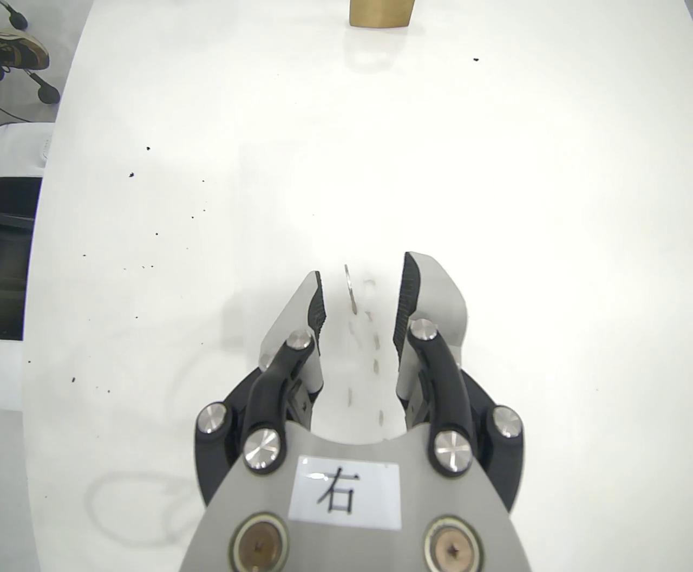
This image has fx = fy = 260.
(1) The padlock located at (379,13) — depth? Report lengths in inches. No need to be exact. Don't use digits.
Solution: Seven inches.
(2) I'd like the distance from the camera to the thin metal key located at (350,290). Report lengths in inches. No need to be exact. Don't use digits.
Solution: Six inches.
(3) What's the distance to the spot at pixel (267,144) from the camera position? Report lengths in inches. No need to be exact. Don't use digits.
Solution: Seven inches.
(4) Am I right that the spot at pixel (464,274) is closer to the camera than the spot at pixel (636,99), or not? Yes or no?
Solution: Yes.
(5) Q: distance between the thin metal key located at (350,290) and the padlock located at (379,13)? Report lengths in inches. No need to be exact. Don't use digits.
Solution: Eight inches.
(6) Estimate the camera's range to the spot at pixel (159,401). Report lengths in inches. No need to be exact. Don't use digits.
Solution: Six inches.
